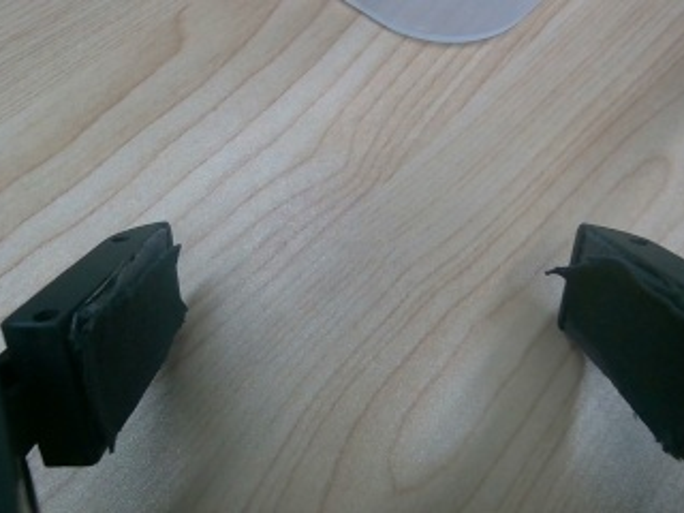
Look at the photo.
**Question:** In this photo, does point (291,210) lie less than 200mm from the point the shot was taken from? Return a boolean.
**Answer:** True

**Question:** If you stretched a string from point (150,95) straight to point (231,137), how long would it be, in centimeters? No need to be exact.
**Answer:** ~3cm

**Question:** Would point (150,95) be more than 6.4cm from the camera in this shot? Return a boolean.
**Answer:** True

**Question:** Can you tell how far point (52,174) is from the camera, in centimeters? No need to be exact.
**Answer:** Its depth is about 11cm.

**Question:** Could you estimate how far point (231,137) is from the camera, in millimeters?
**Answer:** Maybe 120mm.

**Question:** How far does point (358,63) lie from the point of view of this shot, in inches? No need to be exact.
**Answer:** About 5in.

